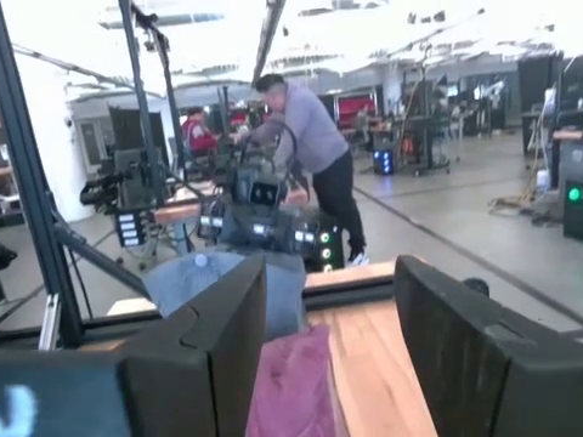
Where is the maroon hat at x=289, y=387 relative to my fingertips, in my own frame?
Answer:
1.5 centimeters to the left, then 22.3 centimeters down, then 19.2 centimeters forward
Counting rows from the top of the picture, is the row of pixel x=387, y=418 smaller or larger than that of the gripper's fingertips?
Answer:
larger
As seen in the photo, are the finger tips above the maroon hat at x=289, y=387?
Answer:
yes
